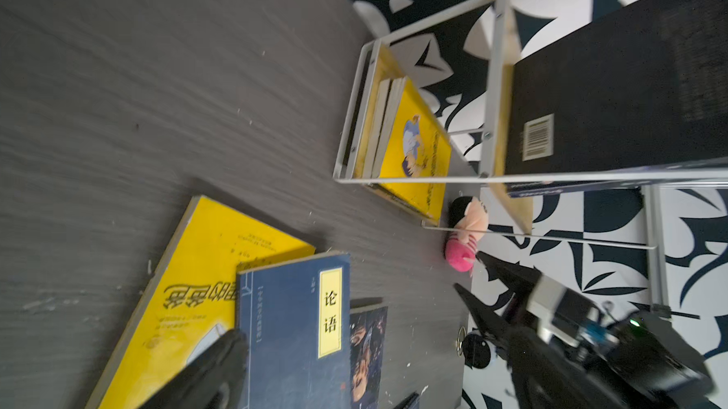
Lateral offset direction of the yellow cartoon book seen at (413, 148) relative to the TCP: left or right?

right

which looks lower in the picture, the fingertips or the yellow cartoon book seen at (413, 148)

The fingertips are lower in the picture.

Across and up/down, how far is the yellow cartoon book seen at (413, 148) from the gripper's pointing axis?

You'd move 63 mm right and 47 mm down.

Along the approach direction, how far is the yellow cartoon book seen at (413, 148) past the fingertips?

That'd be 340 mm.

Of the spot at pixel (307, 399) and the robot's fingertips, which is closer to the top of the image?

The robot's fingertips are closer to the top edge than the spot at pixel (307, 399).

